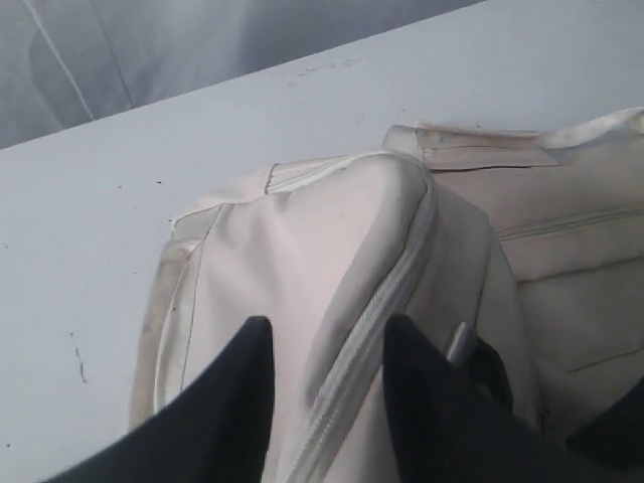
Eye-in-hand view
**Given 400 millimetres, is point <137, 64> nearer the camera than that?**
No

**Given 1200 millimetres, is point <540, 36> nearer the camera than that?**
Yes

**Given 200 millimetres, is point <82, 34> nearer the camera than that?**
No

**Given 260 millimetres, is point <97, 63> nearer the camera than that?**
No

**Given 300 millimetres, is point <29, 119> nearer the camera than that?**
No

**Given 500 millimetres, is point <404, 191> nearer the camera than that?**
Yes

